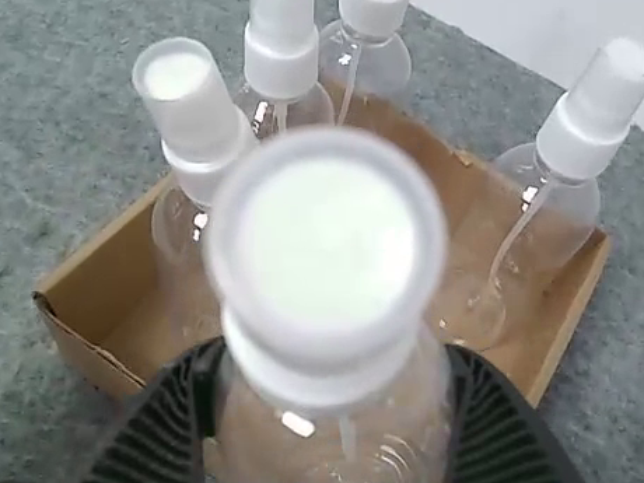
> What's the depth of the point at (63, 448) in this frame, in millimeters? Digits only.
233
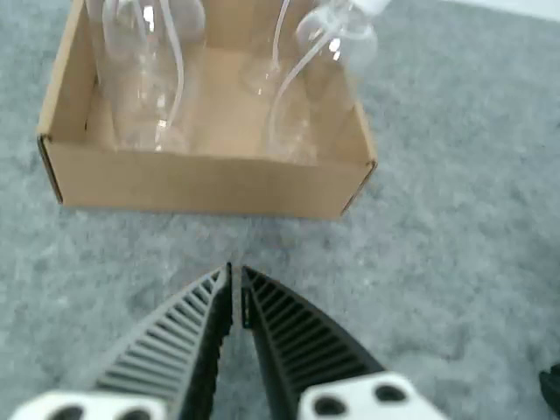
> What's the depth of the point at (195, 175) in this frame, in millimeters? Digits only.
181
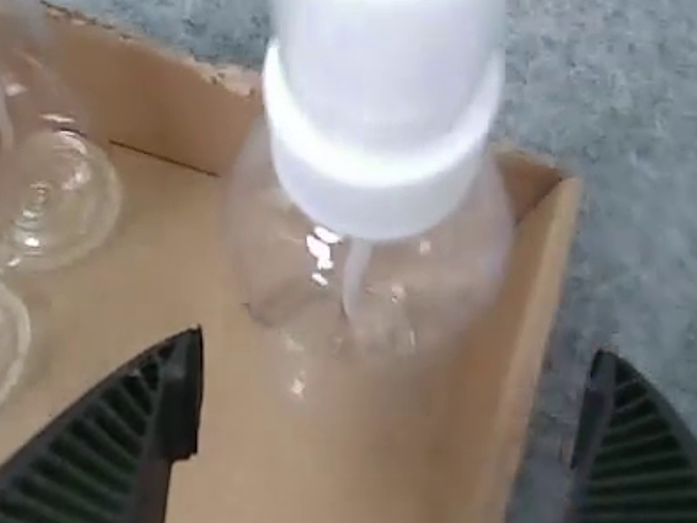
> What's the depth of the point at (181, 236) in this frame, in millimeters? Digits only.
216
